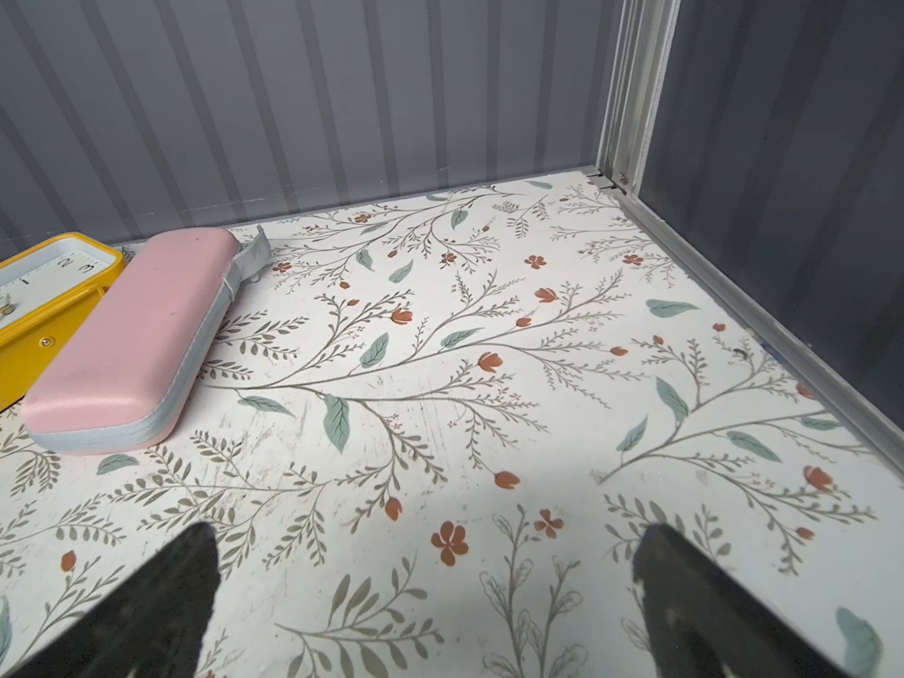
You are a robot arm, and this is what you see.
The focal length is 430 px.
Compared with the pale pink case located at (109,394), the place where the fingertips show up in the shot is lower.
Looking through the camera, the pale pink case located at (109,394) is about 8.8 inches away.
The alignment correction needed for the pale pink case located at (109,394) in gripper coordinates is 6.7 inches left and 2.1 inches down.
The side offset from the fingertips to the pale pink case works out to 6.7 inches left.
